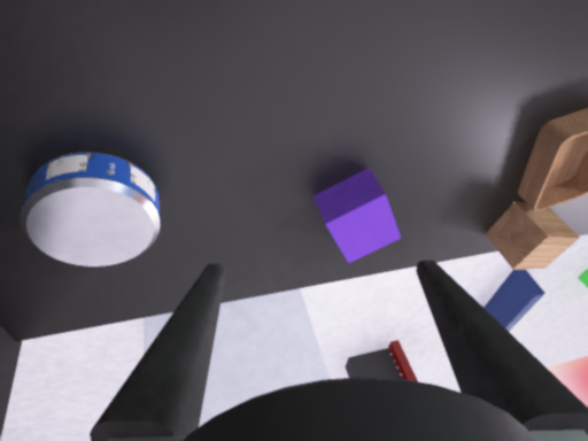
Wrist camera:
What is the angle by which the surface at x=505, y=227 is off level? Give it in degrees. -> about 90°
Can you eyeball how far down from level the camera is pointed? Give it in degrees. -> about 41°
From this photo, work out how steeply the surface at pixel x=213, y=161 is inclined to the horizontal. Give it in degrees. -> about 0°
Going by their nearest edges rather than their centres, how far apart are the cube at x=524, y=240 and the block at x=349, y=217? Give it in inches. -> about 6.4 inches
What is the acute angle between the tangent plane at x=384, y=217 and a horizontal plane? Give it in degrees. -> about 0°
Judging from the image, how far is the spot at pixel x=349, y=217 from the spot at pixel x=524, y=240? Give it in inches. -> about 9.1 inches
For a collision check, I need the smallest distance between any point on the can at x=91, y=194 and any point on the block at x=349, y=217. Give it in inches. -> about 5.1 inches
